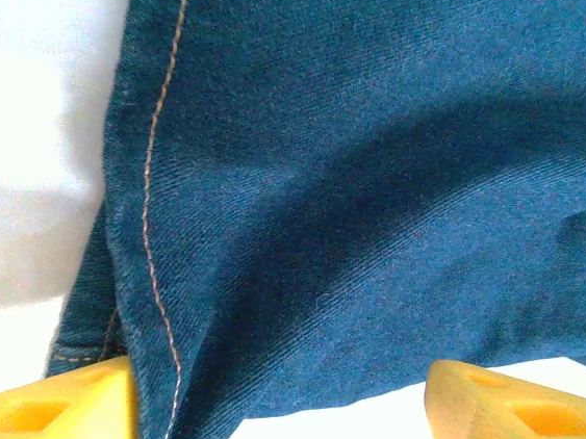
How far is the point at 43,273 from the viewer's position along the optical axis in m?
0.099

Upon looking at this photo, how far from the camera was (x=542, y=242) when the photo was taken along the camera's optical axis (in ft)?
0.626

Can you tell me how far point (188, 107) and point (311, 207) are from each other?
0.044 meters

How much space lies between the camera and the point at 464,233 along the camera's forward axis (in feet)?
0.456

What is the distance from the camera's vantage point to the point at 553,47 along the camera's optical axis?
14.3 cm

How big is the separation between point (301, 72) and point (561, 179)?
0.337 ft

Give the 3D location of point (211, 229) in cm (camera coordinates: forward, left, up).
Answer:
(10.5, 2.1, -0.3)

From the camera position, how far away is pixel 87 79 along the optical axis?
0.287 ft

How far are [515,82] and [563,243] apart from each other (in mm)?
97

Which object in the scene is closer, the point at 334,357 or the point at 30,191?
the point at 30,191

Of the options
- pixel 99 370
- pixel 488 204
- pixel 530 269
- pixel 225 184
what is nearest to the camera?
pixel 99 370

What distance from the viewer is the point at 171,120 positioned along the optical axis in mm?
95

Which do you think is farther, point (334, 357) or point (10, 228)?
point (334, 357)

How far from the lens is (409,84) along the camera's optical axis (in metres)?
0.120

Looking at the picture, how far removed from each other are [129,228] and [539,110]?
143mm

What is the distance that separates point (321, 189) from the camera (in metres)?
0.120

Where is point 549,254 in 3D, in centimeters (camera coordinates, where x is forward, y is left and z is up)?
(19.6, -12.2, -1.7)

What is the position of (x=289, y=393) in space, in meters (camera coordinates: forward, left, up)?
(0.138, 0.001, -0.059)

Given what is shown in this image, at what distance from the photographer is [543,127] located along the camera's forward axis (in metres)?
0.147

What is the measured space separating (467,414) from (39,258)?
3.94 inches

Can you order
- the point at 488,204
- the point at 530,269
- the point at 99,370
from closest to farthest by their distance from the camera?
the point at 99,370, the point at 488,204, the point at 530,269

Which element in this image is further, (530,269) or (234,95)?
(530,269)

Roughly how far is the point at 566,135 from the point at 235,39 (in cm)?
12.4
